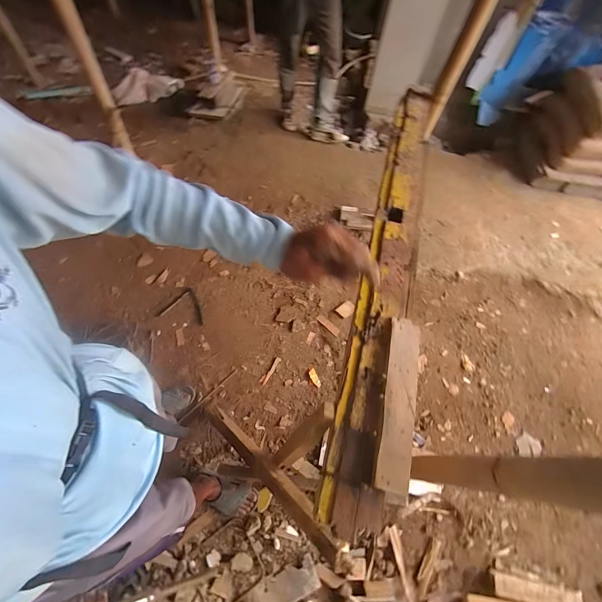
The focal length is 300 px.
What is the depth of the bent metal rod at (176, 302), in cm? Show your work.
Endpoints: (155, 316), (203, 316)
Physical span: about 23.9 cm
Span in the image = 203 - 155 = 48 px
Depth = focal length * physical span / span in the image = 300 * 23.9 / 48 = 149.4 cm
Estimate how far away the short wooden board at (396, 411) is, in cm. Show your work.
Endpoints: (408, 318), (389, 502)
Physical span: about 35.8 cm
Span in the image = sqrt((408 - 389)^2 + (502 - 318)^2) = 185 px
Depth = focal length * physical span / span in the image = 300 * 35.8 / 185 = 58.1 cm
